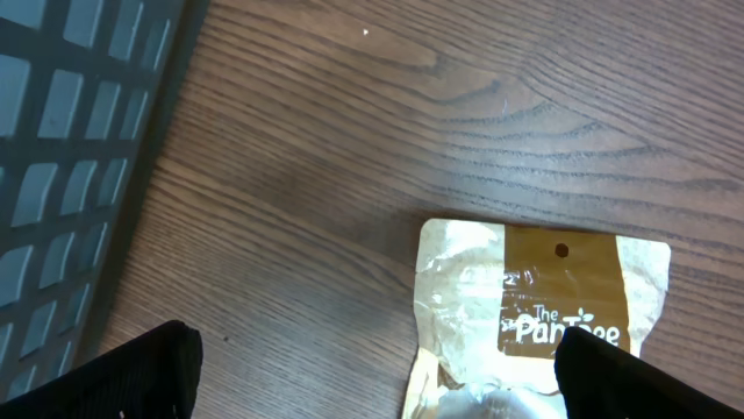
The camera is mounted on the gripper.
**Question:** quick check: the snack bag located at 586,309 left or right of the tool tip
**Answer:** Right.

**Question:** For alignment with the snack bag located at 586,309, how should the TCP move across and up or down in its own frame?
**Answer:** 11.0 centimeters right; 5.8 centimeters down.

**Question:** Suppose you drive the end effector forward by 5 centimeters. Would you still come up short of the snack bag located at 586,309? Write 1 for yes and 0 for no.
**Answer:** 1

